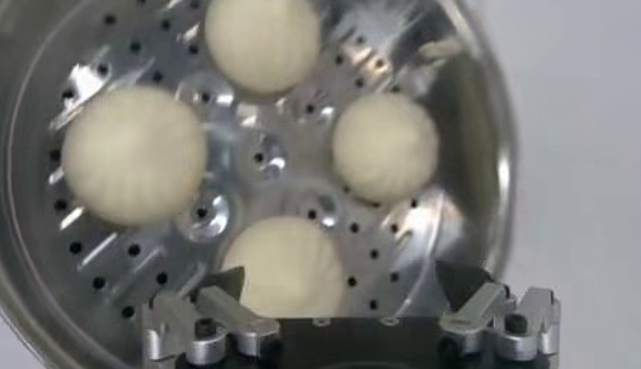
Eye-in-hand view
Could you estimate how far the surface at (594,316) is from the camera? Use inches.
17.4 in from the camera.
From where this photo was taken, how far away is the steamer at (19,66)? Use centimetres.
The depth is 24.4 cm.
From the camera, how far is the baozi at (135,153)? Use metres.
Somewhere near 0.248 m.
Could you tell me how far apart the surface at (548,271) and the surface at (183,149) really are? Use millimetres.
~371 mm
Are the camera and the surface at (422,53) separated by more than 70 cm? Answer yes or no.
no
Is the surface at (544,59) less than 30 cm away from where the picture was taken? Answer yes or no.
no
